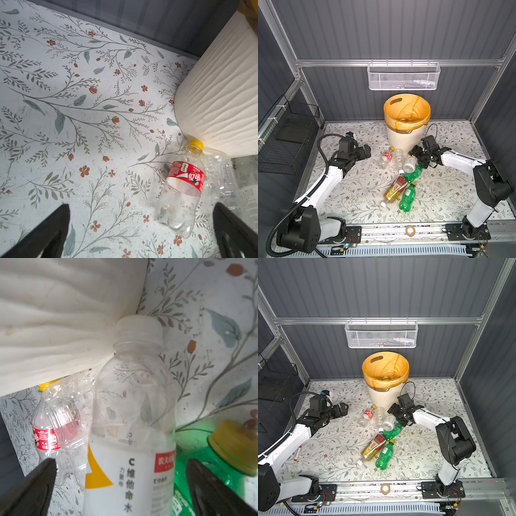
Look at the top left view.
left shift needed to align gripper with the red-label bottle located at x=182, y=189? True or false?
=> false
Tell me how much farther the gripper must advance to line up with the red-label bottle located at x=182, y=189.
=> 105 millimeters
